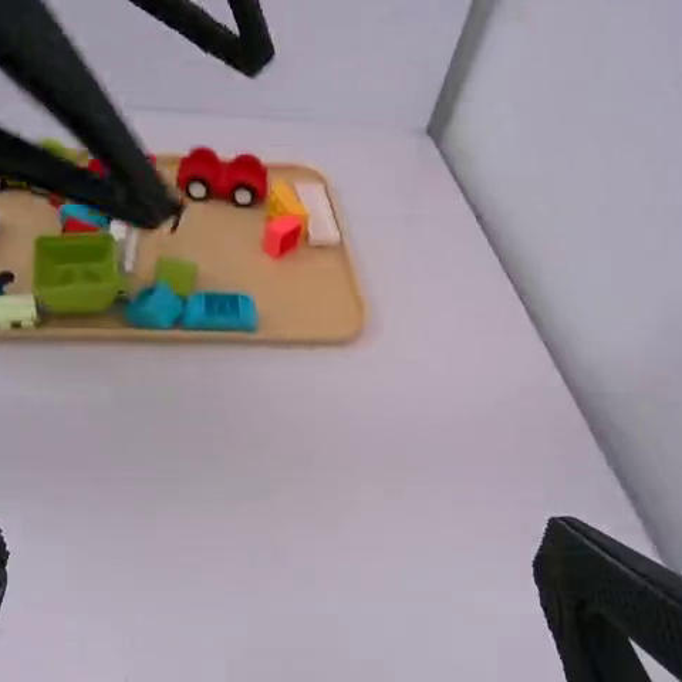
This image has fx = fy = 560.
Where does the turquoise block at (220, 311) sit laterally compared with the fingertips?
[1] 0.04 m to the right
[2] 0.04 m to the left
[2] 0.04 m to the left
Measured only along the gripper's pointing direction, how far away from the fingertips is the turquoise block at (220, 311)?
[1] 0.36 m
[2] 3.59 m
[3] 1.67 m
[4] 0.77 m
[1] 0.36 m
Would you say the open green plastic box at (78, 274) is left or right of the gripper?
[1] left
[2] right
[1] left
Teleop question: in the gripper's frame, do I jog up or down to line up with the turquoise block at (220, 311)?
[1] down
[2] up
[1] down
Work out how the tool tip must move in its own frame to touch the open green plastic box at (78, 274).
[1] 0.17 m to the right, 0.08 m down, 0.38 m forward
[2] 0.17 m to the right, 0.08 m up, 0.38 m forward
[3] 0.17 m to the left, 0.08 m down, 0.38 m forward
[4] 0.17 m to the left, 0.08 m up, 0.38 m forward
[3] 0.17 m to the left, 0.08 m down, 0.38 m forward
